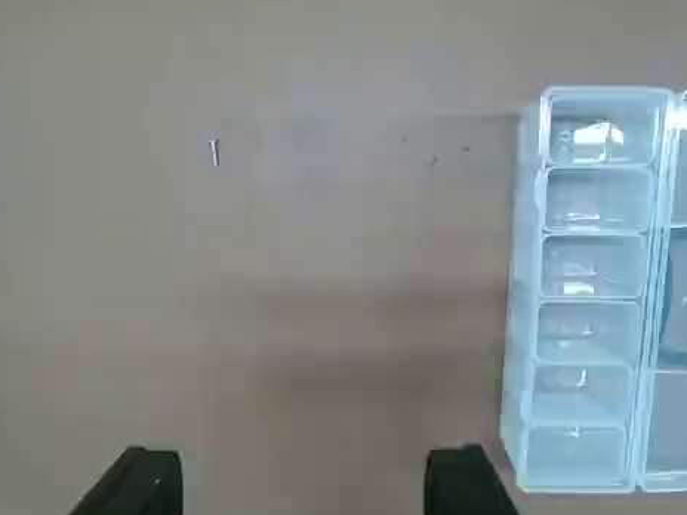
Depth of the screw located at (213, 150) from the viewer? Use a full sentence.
In camera coordinates, the screw located at (213, 150) has a depth of 57.2 centimetres.
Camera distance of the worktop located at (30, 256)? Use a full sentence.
The depth of the worktop located at (30, 256) is 58.5 centimetres.
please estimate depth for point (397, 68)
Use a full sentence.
The distance between the lens and point (397, 68) is 56.1 centimetres.
